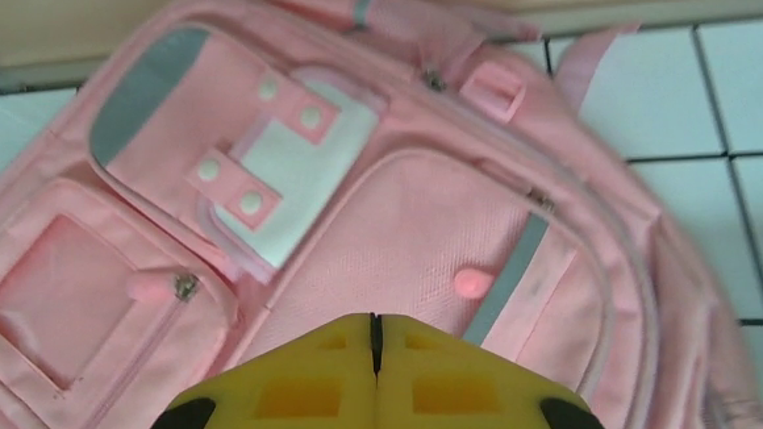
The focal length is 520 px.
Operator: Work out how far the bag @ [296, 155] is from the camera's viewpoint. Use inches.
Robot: 11.6 in
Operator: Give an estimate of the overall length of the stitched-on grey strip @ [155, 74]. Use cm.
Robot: 10.0 cm
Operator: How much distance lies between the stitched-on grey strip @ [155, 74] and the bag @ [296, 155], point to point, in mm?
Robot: 115 mm
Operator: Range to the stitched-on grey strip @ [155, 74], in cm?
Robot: 33.2 cm
